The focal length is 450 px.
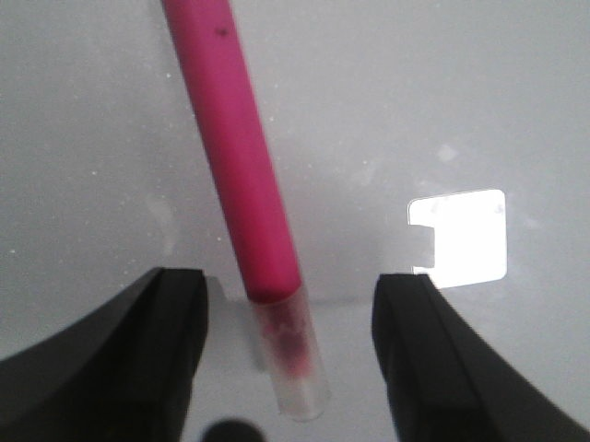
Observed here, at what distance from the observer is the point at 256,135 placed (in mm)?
106

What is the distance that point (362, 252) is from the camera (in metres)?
0.13

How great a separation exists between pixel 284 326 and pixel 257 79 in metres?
0.07

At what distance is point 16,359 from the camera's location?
0.07 meters

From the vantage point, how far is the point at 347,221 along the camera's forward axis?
12.6 centimetres

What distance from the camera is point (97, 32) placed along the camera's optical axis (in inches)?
4.42

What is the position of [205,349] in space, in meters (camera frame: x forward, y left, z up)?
(0.130, 0.026, -0.043)

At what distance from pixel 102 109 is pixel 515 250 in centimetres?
11.9

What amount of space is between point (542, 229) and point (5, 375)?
131mm

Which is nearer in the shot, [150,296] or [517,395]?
[517,395]

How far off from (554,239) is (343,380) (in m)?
0.07

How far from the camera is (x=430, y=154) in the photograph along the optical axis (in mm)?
124

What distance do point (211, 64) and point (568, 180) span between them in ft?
0.34

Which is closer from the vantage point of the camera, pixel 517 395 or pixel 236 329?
pixel 517 395

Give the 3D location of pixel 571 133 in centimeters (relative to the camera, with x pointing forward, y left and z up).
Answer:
(12.6, -7.6, 1.9)

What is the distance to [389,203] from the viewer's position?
0.413 feet

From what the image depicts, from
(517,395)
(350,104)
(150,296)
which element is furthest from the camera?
(350,104)

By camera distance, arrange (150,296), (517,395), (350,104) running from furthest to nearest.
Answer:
(350,104), (150,296), (517,395)

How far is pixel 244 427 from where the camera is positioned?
136 millimetres

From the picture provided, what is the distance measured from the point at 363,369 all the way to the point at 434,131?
0.07 meters

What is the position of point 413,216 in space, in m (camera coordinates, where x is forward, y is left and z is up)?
(0.127, -0.033, -0.005)

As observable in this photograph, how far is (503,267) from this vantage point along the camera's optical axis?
132mm

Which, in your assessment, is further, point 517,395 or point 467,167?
point 467,167
